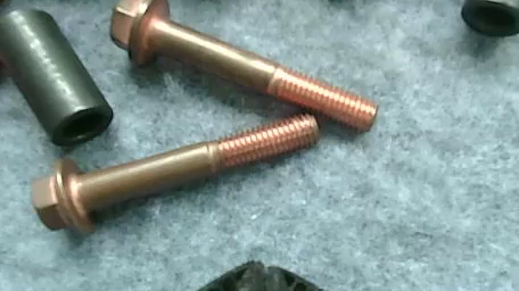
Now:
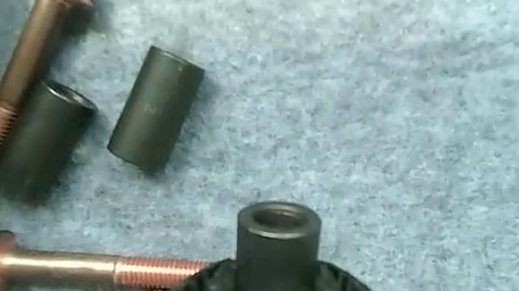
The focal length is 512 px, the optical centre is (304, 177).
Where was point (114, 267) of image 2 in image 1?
[274, 71]
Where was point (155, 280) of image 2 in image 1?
[314, 100]
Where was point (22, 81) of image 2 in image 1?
out of view
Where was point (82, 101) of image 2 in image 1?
out of view
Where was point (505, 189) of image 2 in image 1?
out of view
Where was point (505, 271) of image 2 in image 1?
out of view
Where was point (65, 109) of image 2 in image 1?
out of view
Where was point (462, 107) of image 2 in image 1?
out of view
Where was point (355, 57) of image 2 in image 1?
out of view
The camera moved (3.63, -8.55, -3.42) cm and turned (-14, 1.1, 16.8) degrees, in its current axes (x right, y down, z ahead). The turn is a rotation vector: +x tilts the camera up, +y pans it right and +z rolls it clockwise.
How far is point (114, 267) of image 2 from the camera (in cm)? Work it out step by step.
Match in image 1: (274, 71)
Lens distortion: small
With the camera's turn undone = (274, 71) rotated by (14, -1.1, -16.8) degrees = (210, -51)
Shift in y = -51 − 267 = -318 px
Pixels from centre = -51 − 177 = -228 px
Depth = (focal length × move down − pixels from centre × move ahead) ÷ shift = (512 × (-8.55) − (-228) × (-3.42)) ÷ (-318) = (-4377.6 − 779.76) ÷ (-318) = -5157.36 ÷ (-318) = 16.2 cm
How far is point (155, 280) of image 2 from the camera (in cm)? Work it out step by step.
Match in image 1: (314, 100)
Lens distortion: small
With the camera's turn undone = (314, 100) rotated by (14, -1.1, -16.8) degrees = (261, -32)
Shift in y = -32 − 280 = -312 px
Pixels from centre = -32 − 177 = -209 px
Depth = (focal length × move down − pixels from centre × move ahead) ÷ shift = (512 × (-8.55) − (-209) × (-3.42)) ÷ (-312) = (-4377.6 − 714.78) ÷ (-312) = -5092.38 ÷ (-312) = 16.3 cm
